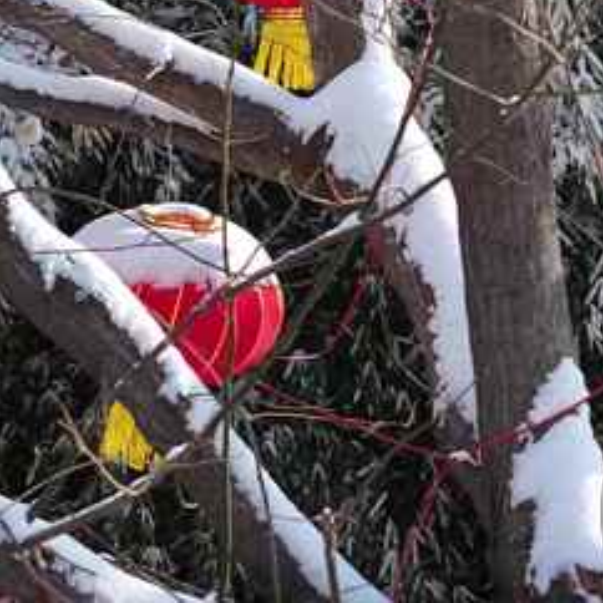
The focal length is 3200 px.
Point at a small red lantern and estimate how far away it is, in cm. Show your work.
Position in the image: (180, 290)
Edge pixels: (145, 467), (185, 205)
Span in the image = √((185 - 145)² + (467 - 205)²) = 265 px
Real span ≈ 38.4 cm
Distance = focal length × real span / span in the image = 3200 × 38.4 / 265 = 463.7 cm
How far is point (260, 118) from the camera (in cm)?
488.9
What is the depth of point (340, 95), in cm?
487.0
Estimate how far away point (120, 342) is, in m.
4.34
